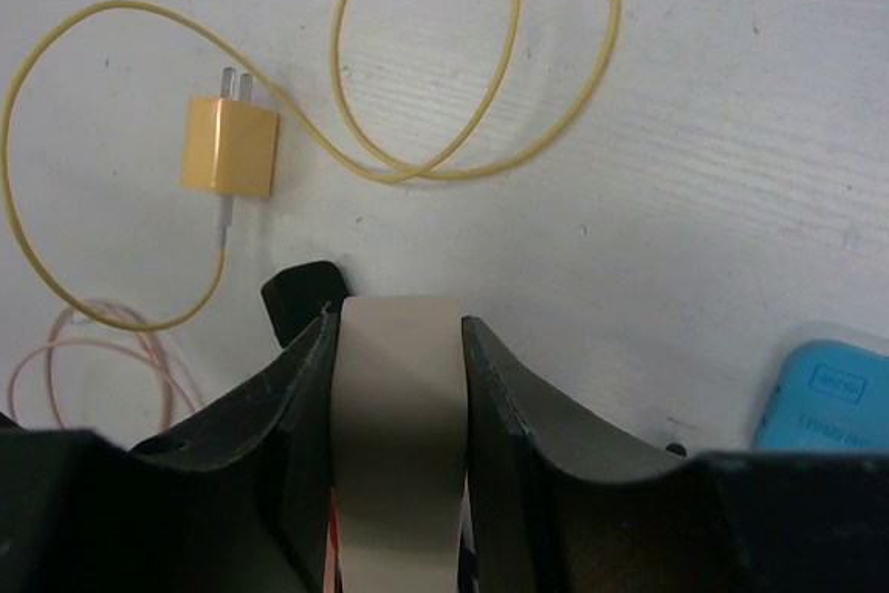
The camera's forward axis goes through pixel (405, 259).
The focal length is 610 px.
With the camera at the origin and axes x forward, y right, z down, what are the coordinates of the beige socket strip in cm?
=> [11.8, -0.1, 2.4]
